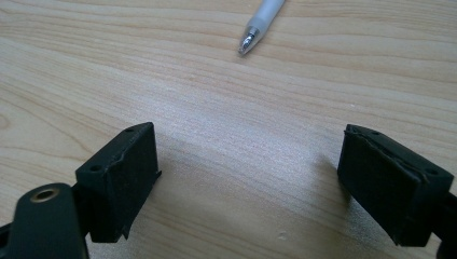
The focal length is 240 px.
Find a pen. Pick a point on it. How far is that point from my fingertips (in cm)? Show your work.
Where the fingertips would meet: at (246, 143), depth ~ 11.2 cm
Pen: at (258, 25), depth ~ 13.0 cm
Ahead = object depth - fingertip depth = 13.0 - 11.2 = 1.8 cm
Right of the fingertips ~ 0.8 cm
Down from the fingertips ~ -6.5 cm
Straight-line distance = sqrt(ahead**2 + right**2 + down**2) = sqrt(1.8**2 + 0.8**2 + (-6.5)**2) = 6.8 cm
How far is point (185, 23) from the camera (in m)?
0.144
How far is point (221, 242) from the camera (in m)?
0.089
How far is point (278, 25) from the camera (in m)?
0.144
